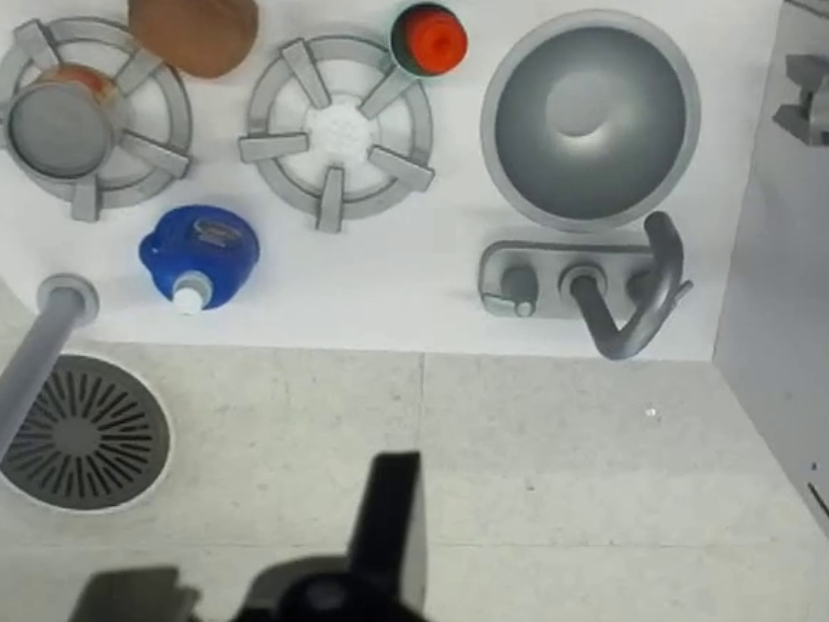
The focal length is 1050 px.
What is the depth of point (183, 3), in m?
0.64
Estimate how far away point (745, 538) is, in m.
1.44
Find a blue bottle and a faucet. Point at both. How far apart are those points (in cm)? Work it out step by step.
Blue bottle: at (197, 252), depth ≈ 72.6 cm
Faucet: at (655, 288), depth ≈ 67.4 cm
Gap in the image plane ≈ 31.1 cm
Depth gap = 72.6 − 67.4 = 5.2 cm
Distance = √(gap in the image plane² + depth gap²) = √(31.1² + 5.2²) = 31.5 cm
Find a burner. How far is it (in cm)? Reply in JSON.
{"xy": [83, 87], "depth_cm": 64.9}
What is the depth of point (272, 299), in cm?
80.1
